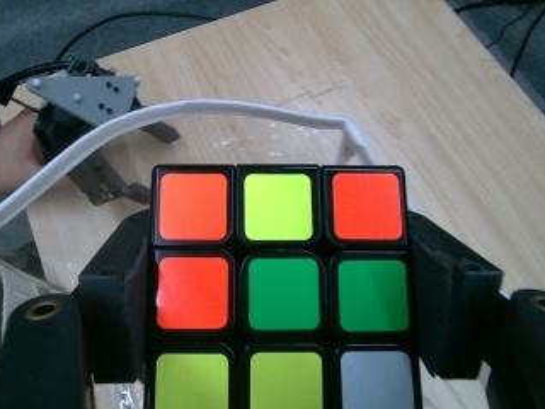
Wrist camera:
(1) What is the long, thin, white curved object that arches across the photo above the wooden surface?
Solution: A white cable or tube
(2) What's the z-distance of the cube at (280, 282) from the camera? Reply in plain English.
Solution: Somewhere near 3.1 inches.
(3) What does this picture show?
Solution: A black gripper holds a Rubik's cube with orange, yellow, green and grey stickers above a light wooden table, with a white cable and another gripper-like device behind it.
